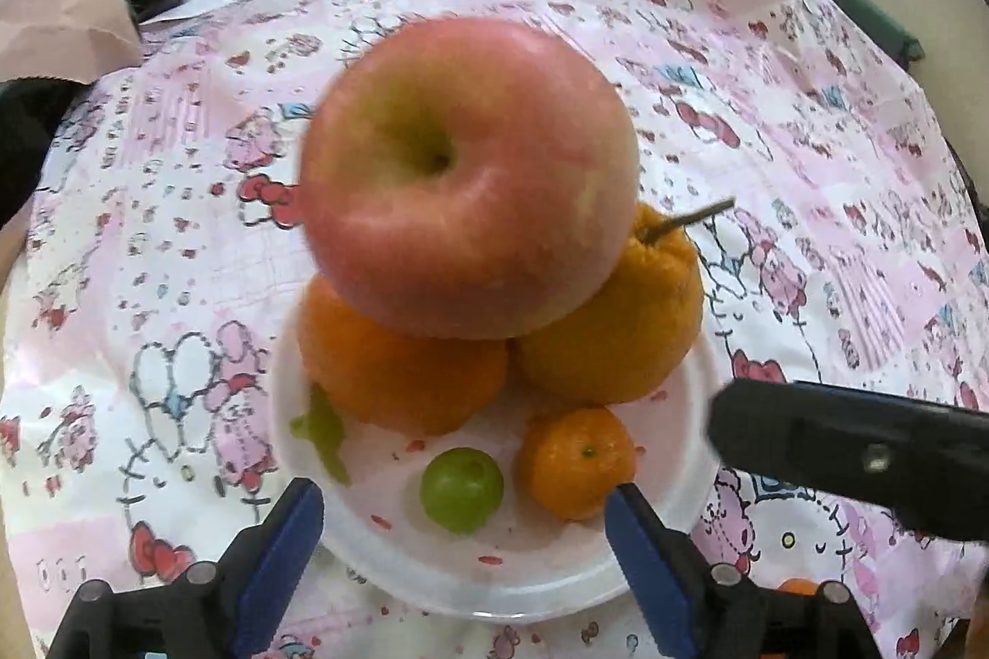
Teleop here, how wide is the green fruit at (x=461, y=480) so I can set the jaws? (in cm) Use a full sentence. The breadth of the green fruit at (x=461, y=480) is about 3.0 centimetres.
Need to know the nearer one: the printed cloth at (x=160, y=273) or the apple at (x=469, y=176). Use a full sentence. Measured from the camera, the closer of the printed cloth at (x=160, y=273) and the apple at (x=469, y=176) is the apple.
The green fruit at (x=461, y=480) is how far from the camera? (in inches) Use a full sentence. The green fruit at (x=461, y=480) appears at a camera distance of 5.9 inches.
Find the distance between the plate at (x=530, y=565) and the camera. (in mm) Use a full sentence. The plate at (x=530, y=565) is at a depth of 155 millimetres.
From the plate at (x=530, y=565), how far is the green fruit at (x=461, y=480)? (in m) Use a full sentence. Between the plate at (x=530, y=565) and the green fruit at (x=461, y=480), the distance is 0.046 metres.
